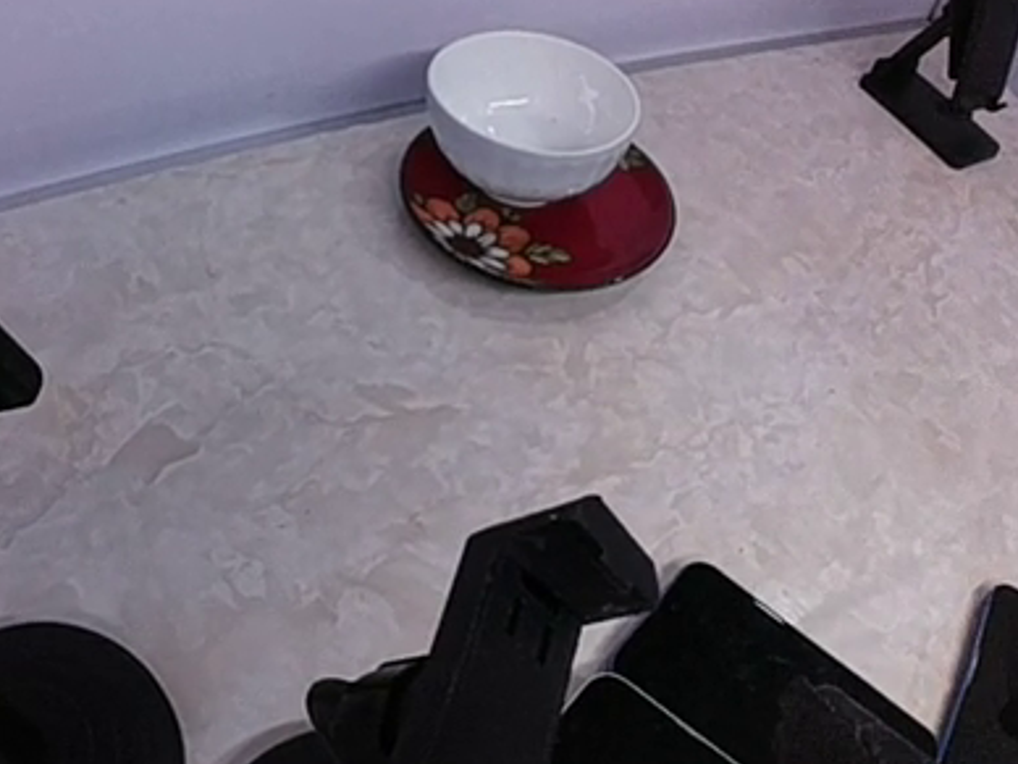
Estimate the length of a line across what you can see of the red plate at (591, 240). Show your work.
Real span ≈ 15.1 cm
Edge pixels: (405, 202), (672, 225)
Span in pixels = √((672 - 405)² + (225 - 202)²) = 268 px
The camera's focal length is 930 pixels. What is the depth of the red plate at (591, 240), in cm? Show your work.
Distance = focal length · real span / span in pixels = 930 · 15.1 / 268 = 52.4 cm
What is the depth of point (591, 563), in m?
0.145
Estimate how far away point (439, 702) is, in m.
0.129
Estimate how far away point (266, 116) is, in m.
0.591
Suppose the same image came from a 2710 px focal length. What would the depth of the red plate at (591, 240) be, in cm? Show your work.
Distance = focal length · real span / span in pixels = 2710 · 15.1 / 268 = 152.7 cm
